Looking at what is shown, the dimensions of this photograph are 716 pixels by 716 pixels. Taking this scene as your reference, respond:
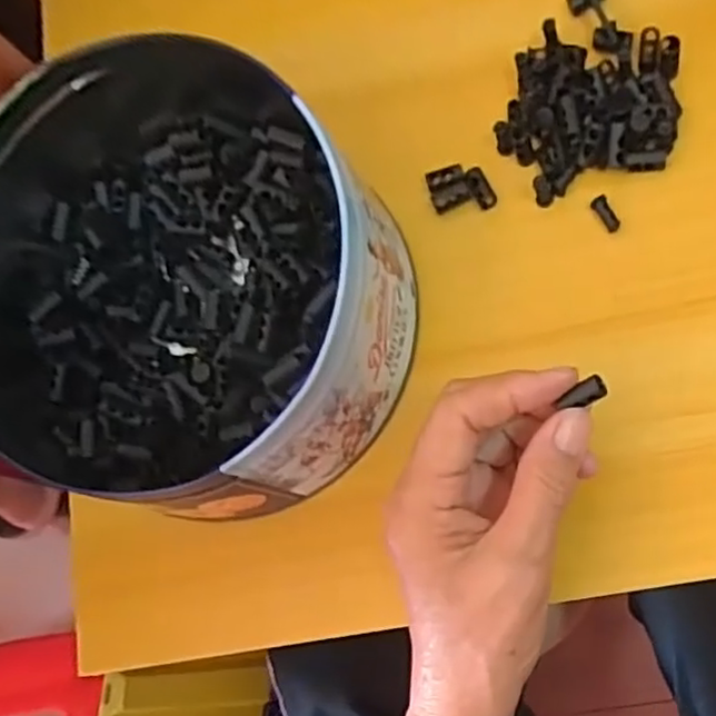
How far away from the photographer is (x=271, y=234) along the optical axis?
15.43 inches

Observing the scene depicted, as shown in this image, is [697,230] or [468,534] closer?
[468,534]

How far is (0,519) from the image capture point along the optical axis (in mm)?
1081

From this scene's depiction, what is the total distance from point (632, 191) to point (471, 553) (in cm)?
19.4

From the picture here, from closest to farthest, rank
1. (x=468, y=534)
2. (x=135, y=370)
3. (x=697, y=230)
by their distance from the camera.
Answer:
1. (x=468, y=534)
2. (x=697, y=230)
3. (x=135, y=370)

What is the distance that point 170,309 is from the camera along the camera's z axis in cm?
39.9

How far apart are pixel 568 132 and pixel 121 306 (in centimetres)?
22.6

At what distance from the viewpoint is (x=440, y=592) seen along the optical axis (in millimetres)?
252

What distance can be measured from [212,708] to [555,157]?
65.2cm

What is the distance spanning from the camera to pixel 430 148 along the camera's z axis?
1.261ft

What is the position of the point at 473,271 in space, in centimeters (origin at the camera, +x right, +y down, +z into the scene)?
(5.8, -3.8, 36.3)

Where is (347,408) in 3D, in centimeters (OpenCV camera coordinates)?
(-0.2, 2.3, 31.8)

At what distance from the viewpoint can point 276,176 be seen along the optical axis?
15.41 inches

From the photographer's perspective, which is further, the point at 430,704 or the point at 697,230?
the point at 697,230

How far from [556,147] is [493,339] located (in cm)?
9.4

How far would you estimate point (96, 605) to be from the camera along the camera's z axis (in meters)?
0.38

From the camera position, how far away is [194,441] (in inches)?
13.70

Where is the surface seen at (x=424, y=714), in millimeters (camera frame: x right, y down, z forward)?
(24, 137, 263)

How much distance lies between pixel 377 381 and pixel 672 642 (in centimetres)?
19.0

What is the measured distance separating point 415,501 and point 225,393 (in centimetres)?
13.0

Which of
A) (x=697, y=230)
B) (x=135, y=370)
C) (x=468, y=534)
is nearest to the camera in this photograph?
(x=468, y=534)

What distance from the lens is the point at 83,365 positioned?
39.4 centimetres

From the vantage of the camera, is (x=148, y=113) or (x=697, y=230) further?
(x=148, y=113)
